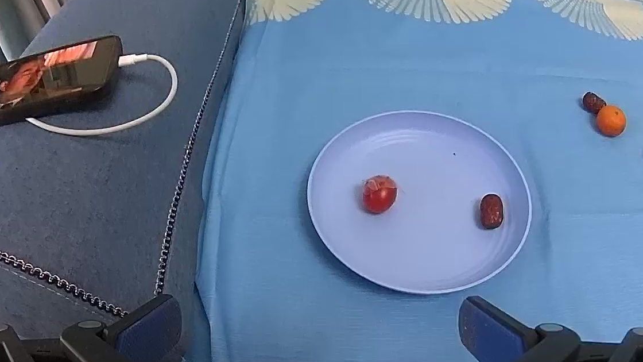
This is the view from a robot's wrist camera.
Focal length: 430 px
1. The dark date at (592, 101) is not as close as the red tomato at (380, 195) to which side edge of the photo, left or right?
left
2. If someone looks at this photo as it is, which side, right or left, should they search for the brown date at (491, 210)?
right
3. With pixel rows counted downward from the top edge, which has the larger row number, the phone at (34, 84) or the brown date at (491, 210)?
the brown date
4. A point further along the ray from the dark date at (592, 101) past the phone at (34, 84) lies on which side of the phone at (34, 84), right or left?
left
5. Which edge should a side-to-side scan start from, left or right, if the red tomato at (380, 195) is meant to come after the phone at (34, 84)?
left
